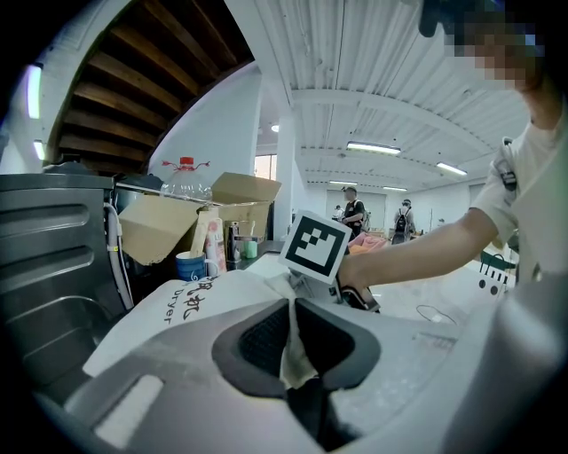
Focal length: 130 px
distance camera the point at column 372, row 168
Roughly 360.4 cm.
Which of the point at column 185, row 248 and the point at column 332, row 180 is at the greater distance from the camera?
Farther: the point at column 332, row 180
So how far is the point at column 372, row 168 from the point at column 218, row 126?
Straight line: 432.9 cm.
Guess how far the point at column 345, row 326 is from the lens.
6.1 cm or so.
From the camera, how far is the point at column 281, row 307?
The point at column 281, row 307 sits about 9.3 cm away.
Is the camera closer to the point at column 218, row 126 than to the point at column 251, row 217? Reply YES or NO.
NO
Any idea how far the point at column 345, row 326 is from the point at column 251, row 217?
Close to 67.0 cm.
Now find how far the point at column 332, row 180 is from the point at column 281, row 307.
Approximately 518.4 cm.
